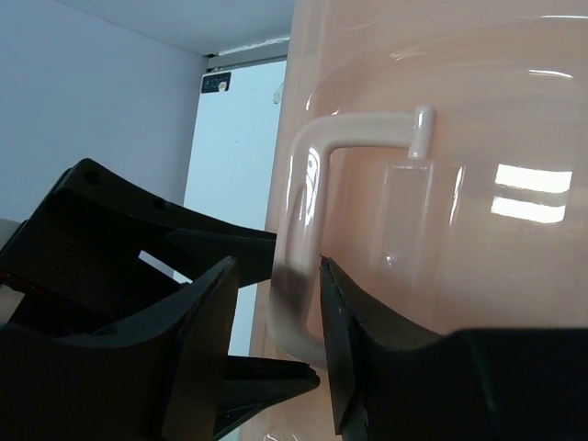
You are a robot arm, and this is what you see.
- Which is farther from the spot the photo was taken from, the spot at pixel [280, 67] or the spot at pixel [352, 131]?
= spot at pixel [280, 67]
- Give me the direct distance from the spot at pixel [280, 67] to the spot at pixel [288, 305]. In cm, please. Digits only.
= 47.8
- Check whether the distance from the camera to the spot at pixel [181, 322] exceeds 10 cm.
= no
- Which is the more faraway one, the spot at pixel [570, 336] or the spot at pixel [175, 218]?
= spot at pixel [175, 218]
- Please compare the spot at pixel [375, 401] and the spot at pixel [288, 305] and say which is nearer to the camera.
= spot at pixel [375, 401]
